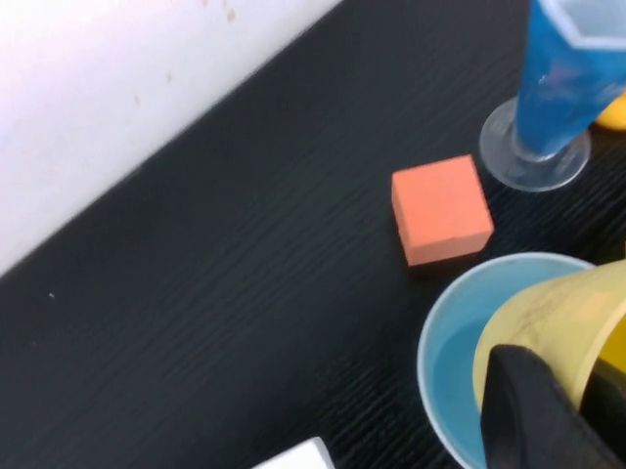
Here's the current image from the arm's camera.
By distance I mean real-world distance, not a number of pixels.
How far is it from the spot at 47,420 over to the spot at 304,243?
16.1 centimetres
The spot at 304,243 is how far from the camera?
32.7 centimetres
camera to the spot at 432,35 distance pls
36.5 centimetres
